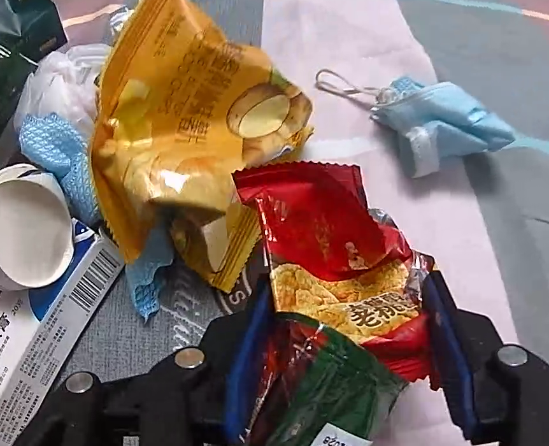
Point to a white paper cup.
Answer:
(12, 226)

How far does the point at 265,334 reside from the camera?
10.2cm

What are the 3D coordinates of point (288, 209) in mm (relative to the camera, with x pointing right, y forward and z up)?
(4, 124, 4)

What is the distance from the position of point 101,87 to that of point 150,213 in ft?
0.185

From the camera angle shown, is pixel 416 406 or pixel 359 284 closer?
pixel 359 284

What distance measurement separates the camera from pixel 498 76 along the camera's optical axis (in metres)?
0.264

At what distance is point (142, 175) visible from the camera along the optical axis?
14.8 cm

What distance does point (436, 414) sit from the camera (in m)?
0.155

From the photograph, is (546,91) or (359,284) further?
(546,91)

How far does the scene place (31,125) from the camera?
0.185 meters

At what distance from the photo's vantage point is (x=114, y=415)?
69mm

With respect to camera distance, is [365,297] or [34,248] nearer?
[365,297]

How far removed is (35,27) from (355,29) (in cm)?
29.1

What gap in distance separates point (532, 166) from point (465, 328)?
7.70 inches

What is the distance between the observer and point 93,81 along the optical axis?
0.711 ft

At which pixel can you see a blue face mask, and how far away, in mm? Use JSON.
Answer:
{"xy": [442, 124], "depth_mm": 190}

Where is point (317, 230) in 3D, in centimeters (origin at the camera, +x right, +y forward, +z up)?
(1.3, 12.2, -0.2)

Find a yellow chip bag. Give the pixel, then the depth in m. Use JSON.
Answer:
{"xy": [193, 115], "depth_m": 0.174}

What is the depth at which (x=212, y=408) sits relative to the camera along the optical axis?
6.8 centimetres

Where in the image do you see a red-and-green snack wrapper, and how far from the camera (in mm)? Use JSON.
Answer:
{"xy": [334, 280], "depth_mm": 116}

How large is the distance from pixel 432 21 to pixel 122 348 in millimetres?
353

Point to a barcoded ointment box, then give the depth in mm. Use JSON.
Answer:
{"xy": [41, 344], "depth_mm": 165}
